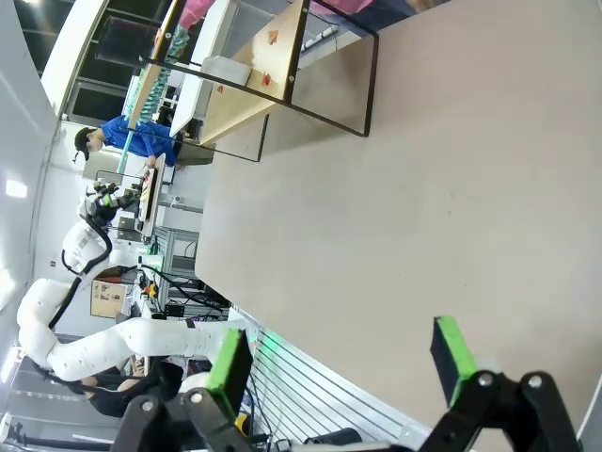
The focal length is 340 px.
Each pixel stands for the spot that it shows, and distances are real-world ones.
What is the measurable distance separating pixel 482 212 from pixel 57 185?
209.06 inches

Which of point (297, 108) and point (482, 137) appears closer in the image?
point (482, 137)

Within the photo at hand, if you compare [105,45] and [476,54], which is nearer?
[476,54]

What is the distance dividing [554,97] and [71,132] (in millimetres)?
5350

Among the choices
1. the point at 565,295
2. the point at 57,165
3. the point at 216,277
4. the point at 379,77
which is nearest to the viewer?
the point at 565,295

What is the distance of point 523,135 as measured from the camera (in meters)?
0.305

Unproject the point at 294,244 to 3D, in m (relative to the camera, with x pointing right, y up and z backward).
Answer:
(-0.001, -0.016, -0.659)

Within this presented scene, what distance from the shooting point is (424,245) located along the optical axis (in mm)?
410

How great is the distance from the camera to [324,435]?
61.5 centimetres

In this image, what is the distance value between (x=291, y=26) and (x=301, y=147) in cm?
27.1

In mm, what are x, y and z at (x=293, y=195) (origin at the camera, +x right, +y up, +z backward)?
(-3, 82, -685)

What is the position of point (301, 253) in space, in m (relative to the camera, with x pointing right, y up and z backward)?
(0.011, -0.033, -0.634)

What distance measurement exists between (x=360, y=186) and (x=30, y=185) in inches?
183.29

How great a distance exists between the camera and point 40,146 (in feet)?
11.549

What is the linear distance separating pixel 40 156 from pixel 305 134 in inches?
181.87

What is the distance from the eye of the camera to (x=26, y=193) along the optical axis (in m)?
3.418

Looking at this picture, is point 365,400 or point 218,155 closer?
point 365,400

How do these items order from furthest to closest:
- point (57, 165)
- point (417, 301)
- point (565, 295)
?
point (57, 165)
point (417, 301)
point (565, 295)

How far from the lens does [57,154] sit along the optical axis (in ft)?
13.231

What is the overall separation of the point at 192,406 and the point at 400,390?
38.6 centimetres

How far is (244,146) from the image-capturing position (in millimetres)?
933

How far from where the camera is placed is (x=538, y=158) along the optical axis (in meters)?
0.289

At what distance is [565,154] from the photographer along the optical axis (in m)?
0.261
